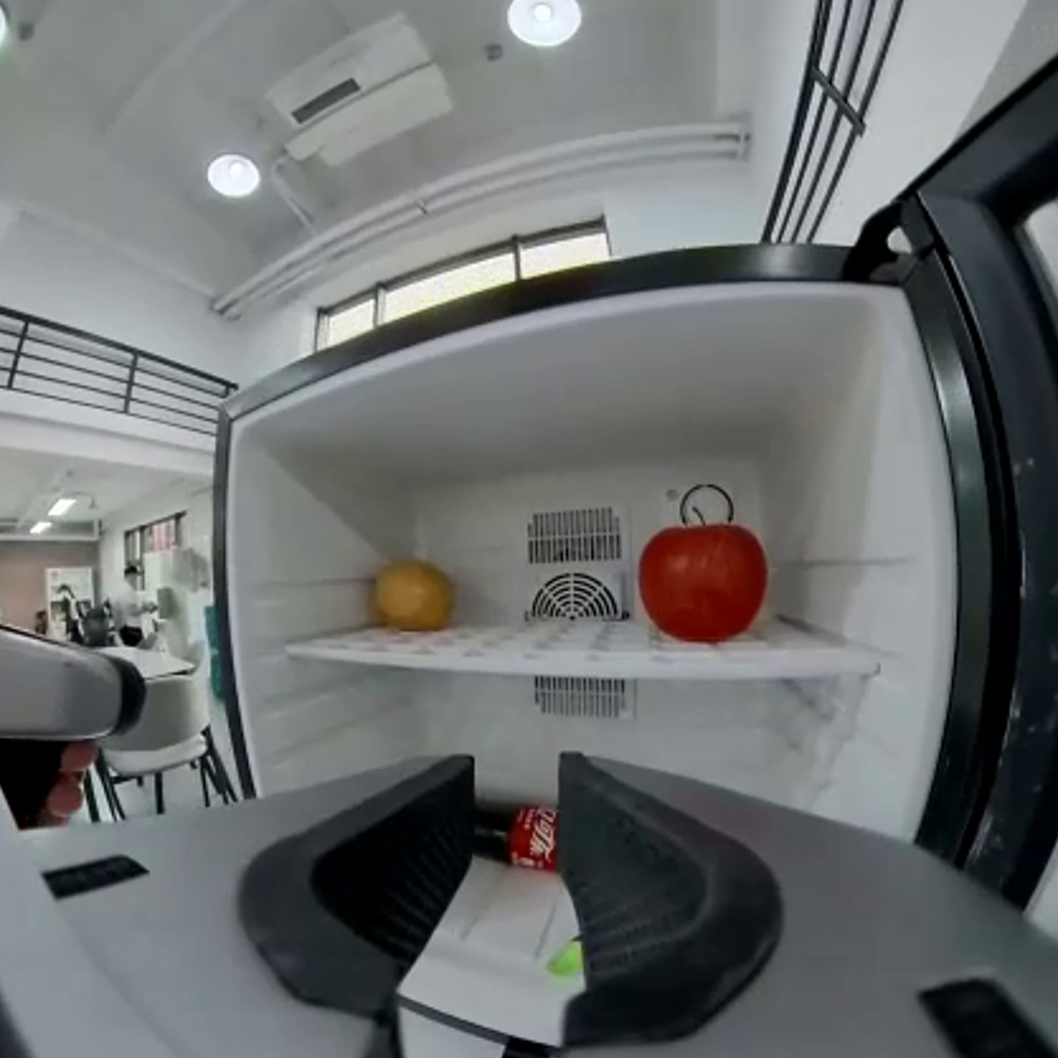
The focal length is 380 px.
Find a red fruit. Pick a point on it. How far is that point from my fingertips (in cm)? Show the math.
Where the fingertips would meet: pixel (493, 746), depth ~ 10.7 cm
Red fruit: pixel (704, 577), depth ~ 20.2 cm
Forward = object depth - fingertip depth = 20.2 - 10.7 = 9.5 cm
Right of the fingertips ~ 11.1 cm
Down from the fingertips ~ -4.7 cm
Total distance = sqrt(forward**2 + right**2 + down**2) = sqrt(9.5**2 + 11.1**2 + (-4.7)**2) = 15.3 cm
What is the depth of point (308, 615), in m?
0.273
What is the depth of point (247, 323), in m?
3.963
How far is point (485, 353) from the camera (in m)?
0.167
